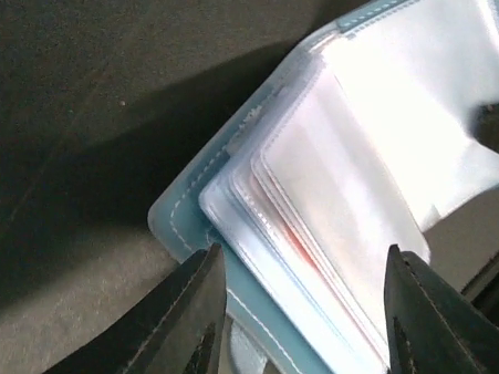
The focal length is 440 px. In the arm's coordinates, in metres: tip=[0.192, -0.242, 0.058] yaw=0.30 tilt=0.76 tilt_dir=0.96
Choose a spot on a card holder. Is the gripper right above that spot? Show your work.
Card holder: at (388, 19)
Going straight down, the gripper lands at: (260, 251)
Gap right in the picture ≈ 0.058 m
Gap up in the picture ≈ 0.069 m
Picture right, in the arm's axes = (cos(yaw), sin(yaw)) = (cos(0.30), sin(0.30)) = (0.955, 0.296)
Picture up, in the arm's axes = (-sin(yaw), cos(yaw)) = (-0.296, 0.955)
Move = gap right * picture right + gap up * picture up = 0.058 * (0.955, 0.296) + 0.069 * (-0.296, 0.955) = (0.035, 0.083) m
New position = tip + move = (0.192, -0.242) + (0.035, 0.083) = (0.227, -0.159) m
Distance to move = sqrt(0.035^2 + 0.083^2) = 0.090 m
Lined up (within 0.02 m)? 0.090 >= 0.02, so no
